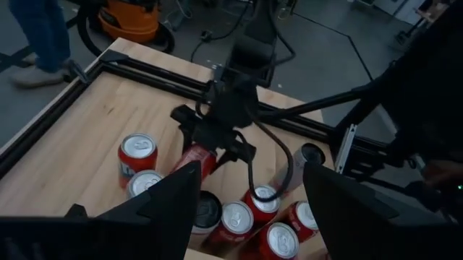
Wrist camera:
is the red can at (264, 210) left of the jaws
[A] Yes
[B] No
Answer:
[B] No
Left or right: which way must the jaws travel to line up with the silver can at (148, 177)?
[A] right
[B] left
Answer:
[B] left
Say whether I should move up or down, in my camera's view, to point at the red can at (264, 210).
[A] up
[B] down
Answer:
[B] down
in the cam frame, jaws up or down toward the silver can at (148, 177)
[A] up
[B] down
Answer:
[B] down
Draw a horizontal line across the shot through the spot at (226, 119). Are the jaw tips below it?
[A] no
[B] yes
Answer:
[B] yes
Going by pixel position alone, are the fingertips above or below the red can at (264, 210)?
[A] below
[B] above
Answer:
[B] above
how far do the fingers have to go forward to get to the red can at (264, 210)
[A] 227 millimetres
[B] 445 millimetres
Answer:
[A] 227 millimetres
